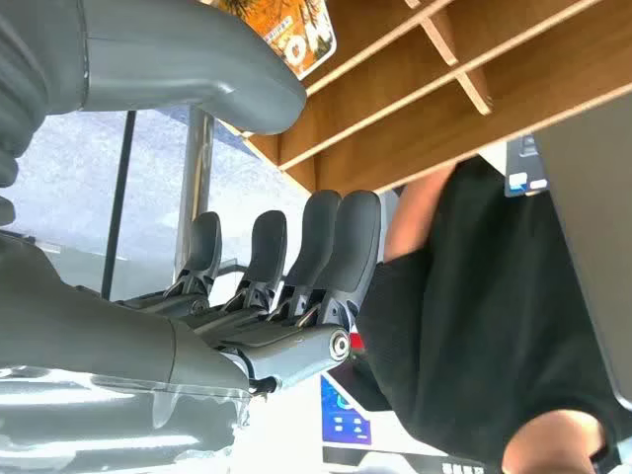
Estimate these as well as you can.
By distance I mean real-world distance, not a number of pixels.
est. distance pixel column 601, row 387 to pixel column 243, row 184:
186 cm.
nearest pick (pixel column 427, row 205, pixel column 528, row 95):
Pixel column 528, row 95.
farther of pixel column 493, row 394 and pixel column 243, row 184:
Pixel column 243, row 184.
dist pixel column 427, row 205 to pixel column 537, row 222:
17 cm.
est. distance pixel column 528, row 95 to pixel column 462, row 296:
54 cm.
